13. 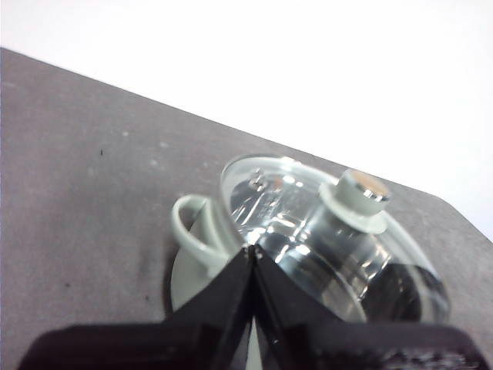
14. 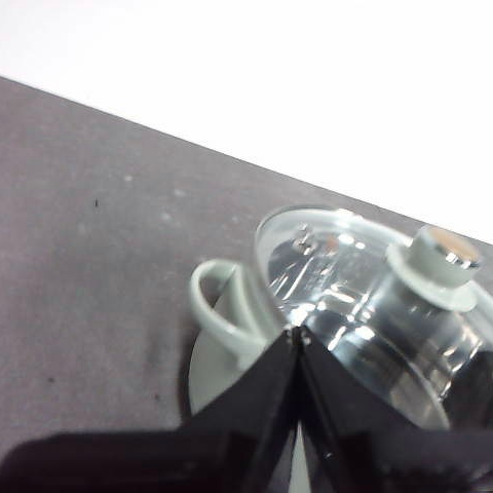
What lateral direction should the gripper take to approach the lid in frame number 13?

right

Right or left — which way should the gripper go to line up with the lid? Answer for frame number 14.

right

